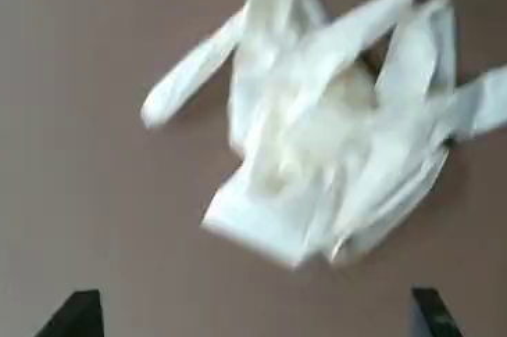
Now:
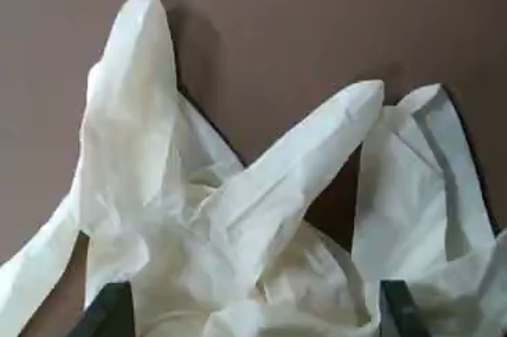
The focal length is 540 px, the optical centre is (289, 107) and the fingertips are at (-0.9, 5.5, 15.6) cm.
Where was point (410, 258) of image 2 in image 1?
[409, 88]
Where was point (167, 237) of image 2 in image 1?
[283, 53]
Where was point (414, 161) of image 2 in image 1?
[423, 38]
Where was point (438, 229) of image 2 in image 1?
[427, 77]
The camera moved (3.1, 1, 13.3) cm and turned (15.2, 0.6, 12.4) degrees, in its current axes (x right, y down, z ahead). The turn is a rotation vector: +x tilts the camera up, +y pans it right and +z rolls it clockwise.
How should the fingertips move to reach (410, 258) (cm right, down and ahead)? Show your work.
Same point in image 1: (409, 88)
Lens distortion: small
With the camera's turn undone = (409, 88) rotated by (-15.2, -0.6, -12.4) degrees = (414, 207)
Disparity in y = 207 - 258 = -51 px
Pixels from centre = 207 - 107 = 100 px
Depth = (focal length · move down - pixels from centre · move ahead) / disparity = (540 · 1 - 100 · 13.3) / (-51) = (540 - 1330) / (-51) = -790 / (-51) = 15.5 cm
Right of the camera = (x - centre x) · depth / focal length = (410 - 289) · 15.5 / 540 = 3.5 cm
Down from the camera = (y - centre y) · depth / focal length = (258 - 107) · 15.5 / 540 = 4.3 cm
From the fingertips = (right, down, depth) - fingertips = (3.5, 4.3, 15.5) - (-0.9, 5.5, 15.6) = (4.4, -1.2, -0.1) cm
Between the fingers? maybe
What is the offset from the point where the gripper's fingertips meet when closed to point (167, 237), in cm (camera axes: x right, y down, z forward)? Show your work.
Same point in image 1: (283, 53)
Lens distortion: small
With the camera's turn undone = (283, 53) rotated by (-15.2, -0.6, -12.4) degrees = (281, 199)
Disparity in x = 281 - 167 = 114 px
Pixels from centre = 281 - 289 = -8 px
Depth = (focal length · move right - pixels from centre · move ahead) / disparity = (540 · 3.1 - (-8) · 13.3) / 114 = (1674 - (-106.4)) / 114 = 1780.4 / 114 = 15.6 cm
Right of the camera = (x - centre x) · depth / focal length = (167 - 289) · 15.6 / 540 = -3.5 cm
Down from the camera = (y - centre y) · depth / focal length = (237 - 107) · 15.6 / 540 = 3.8 cm
From the fingertips = (right, down, depth) - fingertips = (-3.5, 3.8, 15.6) - (-0.9, 5.5, 15.6) = (-2.6, -1.7, 0.0) cm
Between the fingers? maybe
